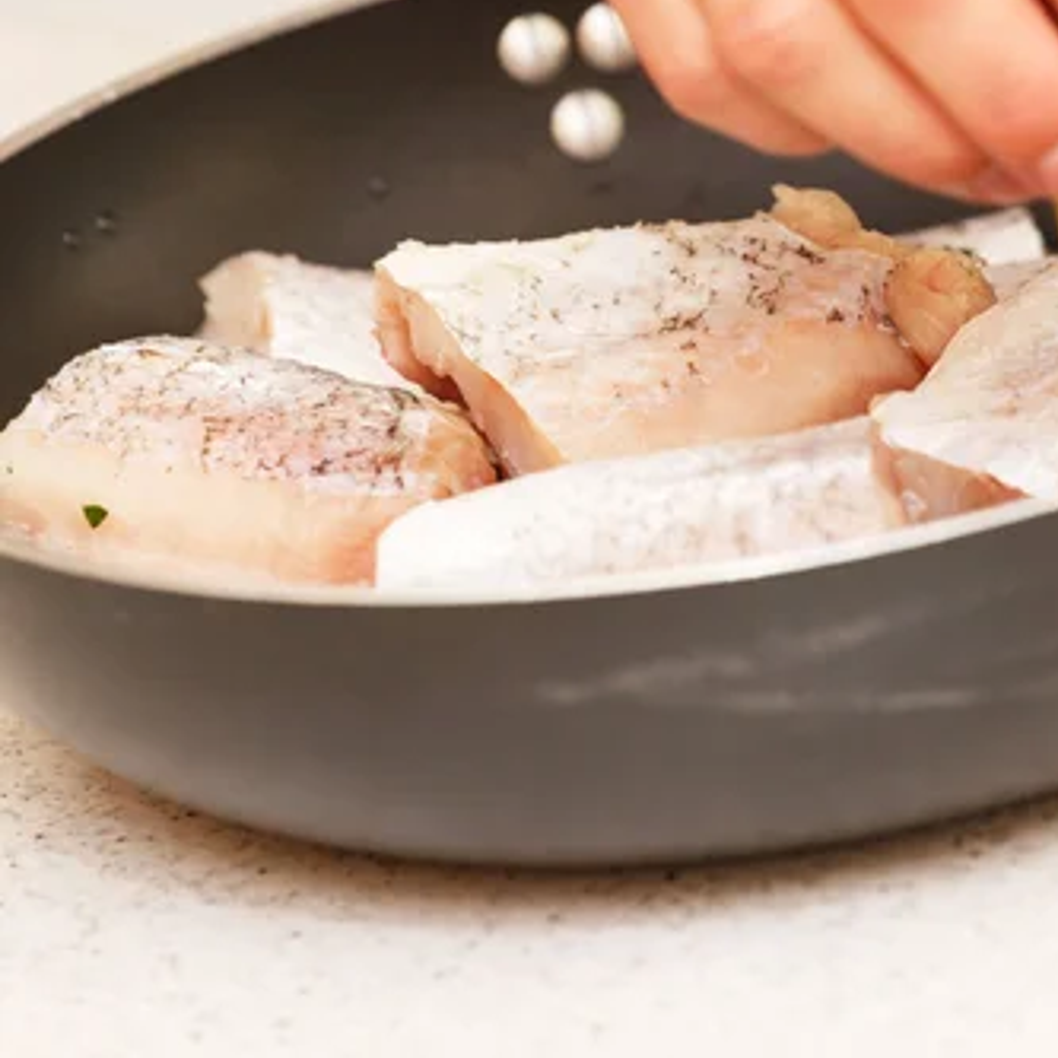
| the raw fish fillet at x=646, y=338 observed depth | 78 centimeters. |
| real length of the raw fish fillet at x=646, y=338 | 10 centimeters. |
